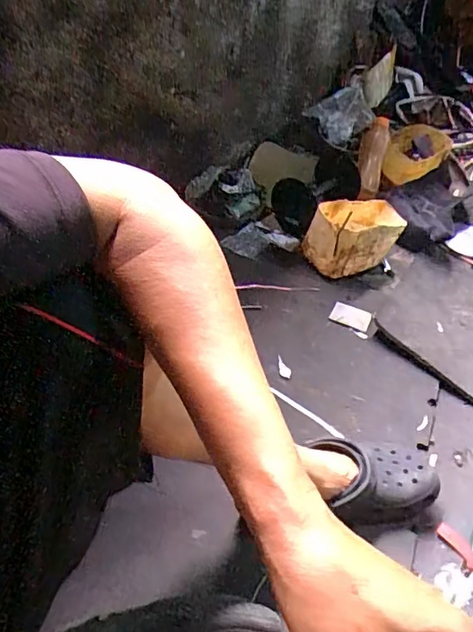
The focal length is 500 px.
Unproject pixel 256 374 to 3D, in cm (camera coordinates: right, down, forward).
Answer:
(1.1, 3.4, 29.1)

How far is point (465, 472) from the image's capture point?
2.445 ft

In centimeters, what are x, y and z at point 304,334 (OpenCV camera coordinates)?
(12.3, 3.3, 91.3)

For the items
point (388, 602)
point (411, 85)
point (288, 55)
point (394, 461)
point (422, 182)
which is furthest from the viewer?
point (411, 85)

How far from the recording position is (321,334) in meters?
0.917

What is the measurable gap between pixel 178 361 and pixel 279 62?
100.7 centimetres

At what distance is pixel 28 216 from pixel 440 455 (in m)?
0.697

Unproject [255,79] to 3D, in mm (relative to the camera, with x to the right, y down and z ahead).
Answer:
(43, -541, 1156)

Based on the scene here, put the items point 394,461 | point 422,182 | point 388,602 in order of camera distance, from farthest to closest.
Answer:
point 422,182 → point 394,461 → point 388,602

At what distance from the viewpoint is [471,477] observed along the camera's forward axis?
0.739 m

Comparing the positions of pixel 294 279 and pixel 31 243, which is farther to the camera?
pixel 294 279

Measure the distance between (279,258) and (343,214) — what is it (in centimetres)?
15.6

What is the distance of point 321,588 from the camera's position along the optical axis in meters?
0.226

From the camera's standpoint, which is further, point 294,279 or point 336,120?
point 336,120

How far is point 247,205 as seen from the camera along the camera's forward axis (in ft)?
3.506

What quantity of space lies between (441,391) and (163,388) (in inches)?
24.04

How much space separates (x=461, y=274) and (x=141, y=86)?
754 mm

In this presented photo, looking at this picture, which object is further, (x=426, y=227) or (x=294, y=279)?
(x=426, y=227)

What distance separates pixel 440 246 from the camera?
111.5 cm

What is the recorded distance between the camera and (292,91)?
1.262m

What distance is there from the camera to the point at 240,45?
1.071m

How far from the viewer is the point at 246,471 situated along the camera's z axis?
26.1cm

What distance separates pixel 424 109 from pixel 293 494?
5.157 ft
